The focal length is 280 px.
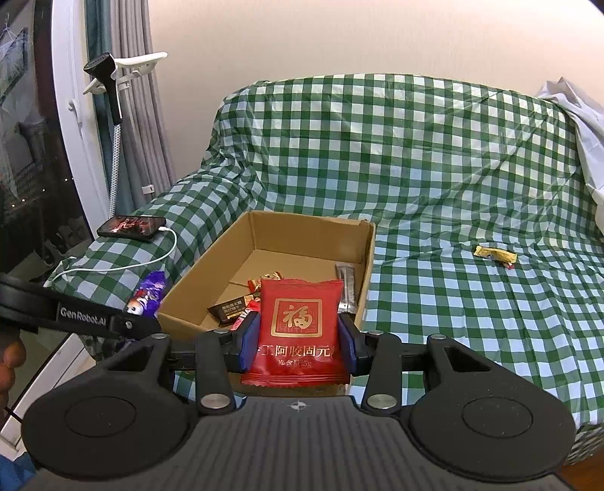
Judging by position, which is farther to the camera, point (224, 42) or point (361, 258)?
point (224, 42)

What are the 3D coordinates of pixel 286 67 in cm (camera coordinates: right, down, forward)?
(-4.5, -64.3, 83.6)

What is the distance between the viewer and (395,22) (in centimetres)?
65.8

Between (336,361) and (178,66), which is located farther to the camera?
(178,66)

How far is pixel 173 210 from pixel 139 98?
0.675 meters

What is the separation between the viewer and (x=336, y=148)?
78.0 cm

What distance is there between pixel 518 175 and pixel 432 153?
0.296 meters

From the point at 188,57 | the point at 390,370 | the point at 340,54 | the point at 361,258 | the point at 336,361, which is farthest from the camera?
the point at 188,57

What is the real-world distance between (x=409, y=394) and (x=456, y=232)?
19.86 inches

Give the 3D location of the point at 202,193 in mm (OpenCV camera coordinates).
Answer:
(-251, -152, 698)

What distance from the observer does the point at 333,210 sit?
0.813 m

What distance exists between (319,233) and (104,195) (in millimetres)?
1034

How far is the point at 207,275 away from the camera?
1.623 feet

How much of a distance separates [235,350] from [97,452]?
0.062 m

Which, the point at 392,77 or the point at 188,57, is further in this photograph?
the point at 188,57

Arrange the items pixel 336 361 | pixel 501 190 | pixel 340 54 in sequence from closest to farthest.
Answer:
pixel 336 361
pixel 501 190
pixel 340 54

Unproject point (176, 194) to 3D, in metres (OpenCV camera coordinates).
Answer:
(-0.316, -0.149, 0.669)

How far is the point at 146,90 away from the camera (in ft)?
2.963

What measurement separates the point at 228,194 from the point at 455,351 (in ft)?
2.479

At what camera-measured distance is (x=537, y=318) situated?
0.423m

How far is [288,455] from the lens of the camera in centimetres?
4.1

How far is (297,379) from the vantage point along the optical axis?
11.1cm

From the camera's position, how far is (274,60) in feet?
2.719
